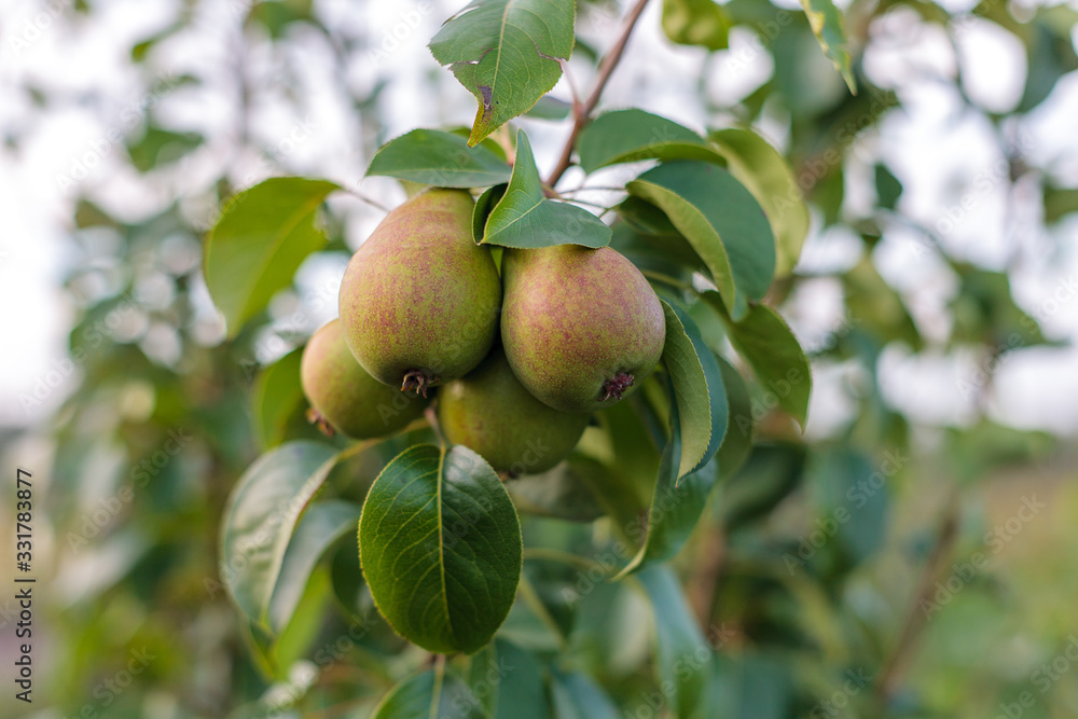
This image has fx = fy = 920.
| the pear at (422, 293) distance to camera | 30.0 cm |
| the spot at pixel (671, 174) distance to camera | 38.2 cm |
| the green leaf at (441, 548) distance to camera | 32.9 cm |
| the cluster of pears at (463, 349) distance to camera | 31.0 cm |
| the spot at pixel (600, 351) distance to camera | 29.8 cm |
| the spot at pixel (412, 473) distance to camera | 33.8 cm |
